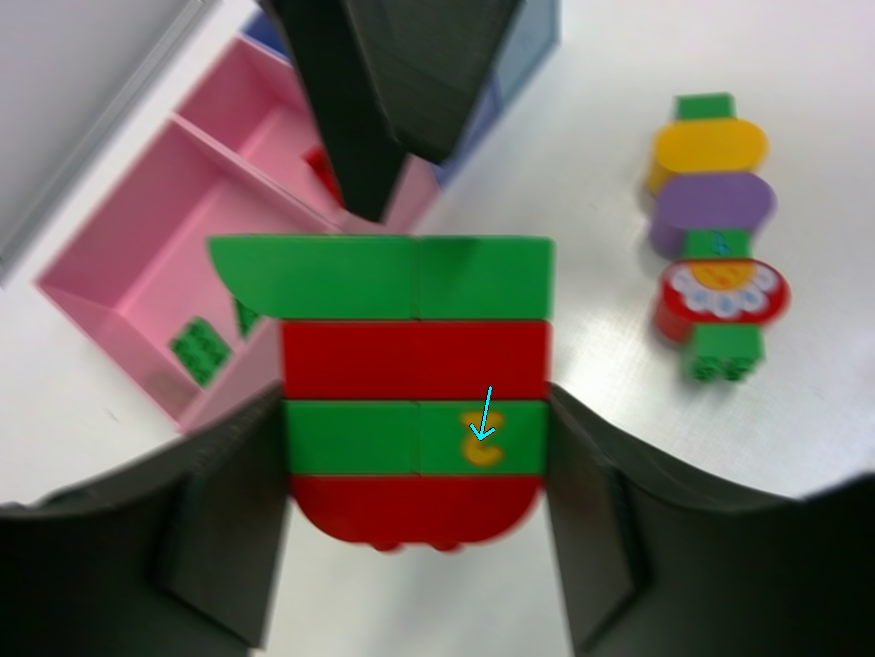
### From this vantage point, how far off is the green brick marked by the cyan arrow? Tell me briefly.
The green brick marked by the cyan arrow sits about 0.130m away.

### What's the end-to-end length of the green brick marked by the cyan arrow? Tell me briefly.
Probably 0.031m.

